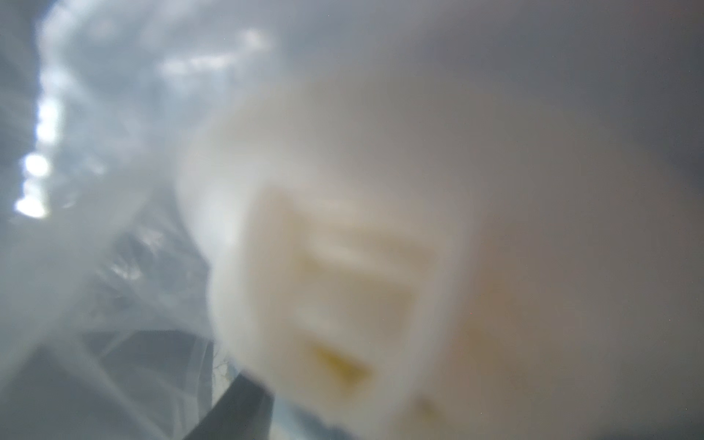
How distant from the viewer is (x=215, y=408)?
66mm

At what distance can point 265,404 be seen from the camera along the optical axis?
72 mm

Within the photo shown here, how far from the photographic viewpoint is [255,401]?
7.1 cm
